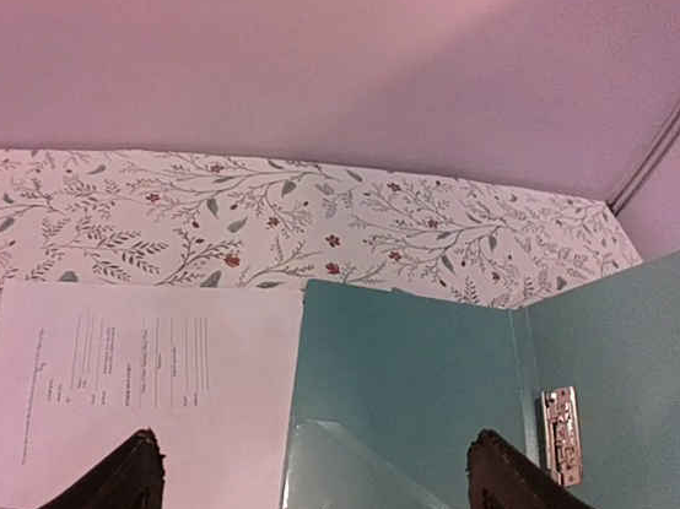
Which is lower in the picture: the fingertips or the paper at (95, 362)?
the fingertips

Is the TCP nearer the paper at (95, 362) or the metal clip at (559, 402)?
the paper

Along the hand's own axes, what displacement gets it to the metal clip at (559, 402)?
right 24.6 cm, down 20.9 cm, forward 19.1 cm

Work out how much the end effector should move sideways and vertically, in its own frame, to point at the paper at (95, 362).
left 19.0 cm, down 14.1 cm

